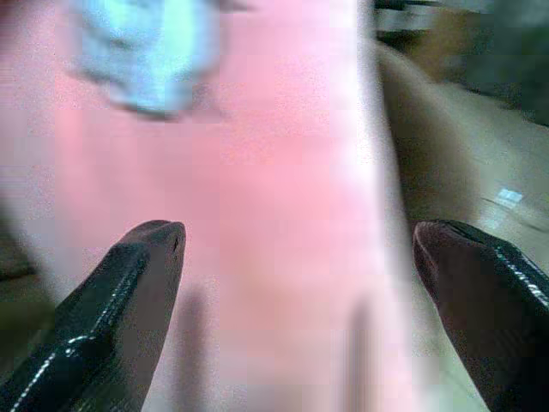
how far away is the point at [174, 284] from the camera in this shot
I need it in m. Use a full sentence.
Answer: From where the picture was taken, the point at [174, 284] is about 0.095 m away.
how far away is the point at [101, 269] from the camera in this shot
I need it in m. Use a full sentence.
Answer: From where the picture was taken, the point at [101, 269] is about 0.070 m away.
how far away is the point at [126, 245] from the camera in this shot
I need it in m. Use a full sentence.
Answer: From where the picture was taken, the point at [126, 245] is about 0.077 m away.
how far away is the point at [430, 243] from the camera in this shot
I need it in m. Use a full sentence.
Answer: From where the picture was taken, the point at [430, 243] is about 0.101 m away.
